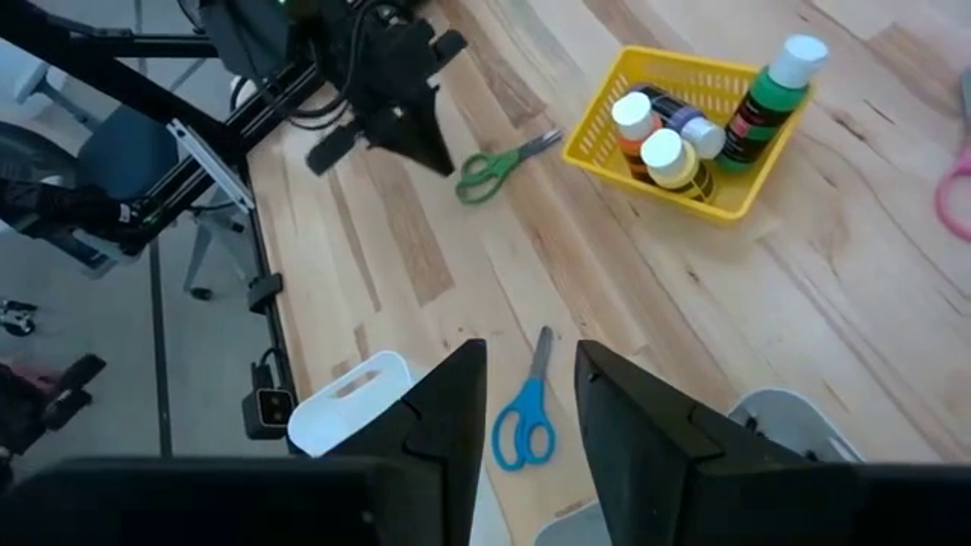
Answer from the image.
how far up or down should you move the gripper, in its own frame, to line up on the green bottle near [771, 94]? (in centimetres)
5.4 centimetres up.

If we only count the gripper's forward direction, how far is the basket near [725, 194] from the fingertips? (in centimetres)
29.3 centimetres.

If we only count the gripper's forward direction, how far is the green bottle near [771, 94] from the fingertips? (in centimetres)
25.3 centimetres.

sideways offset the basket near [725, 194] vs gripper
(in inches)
7.1 inches to the right.

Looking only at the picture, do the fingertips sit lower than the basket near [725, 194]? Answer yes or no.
Yes.

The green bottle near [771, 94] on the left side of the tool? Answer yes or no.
No.

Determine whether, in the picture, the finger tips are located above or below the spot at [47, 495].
Above.

